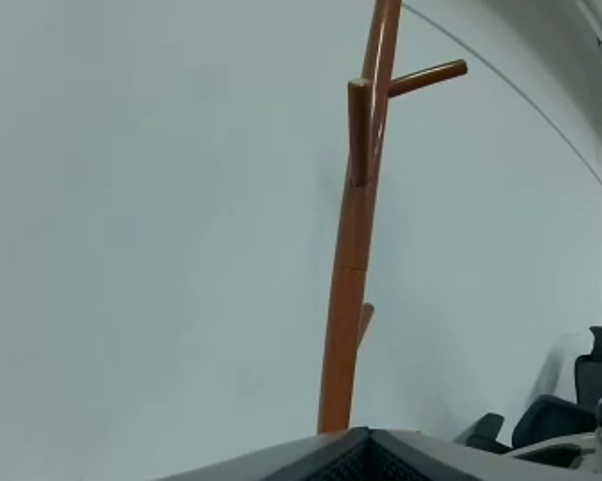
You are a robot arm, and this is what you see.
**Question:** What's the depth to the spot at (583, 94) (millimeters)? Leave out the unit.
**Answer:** 1148

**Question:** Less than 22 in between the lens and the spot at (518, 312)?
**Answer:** No.

